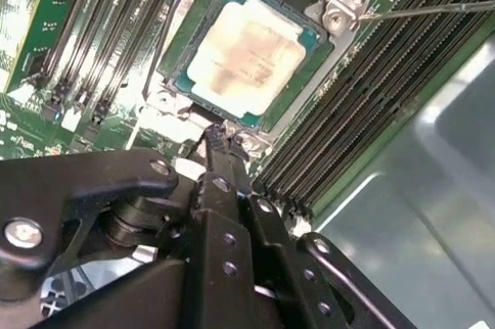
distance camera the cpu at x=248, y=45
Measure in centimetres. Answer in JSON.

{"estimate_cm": 17.8}

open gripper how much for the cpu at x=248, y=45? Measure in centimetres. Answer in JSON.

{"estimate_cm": 4.3}

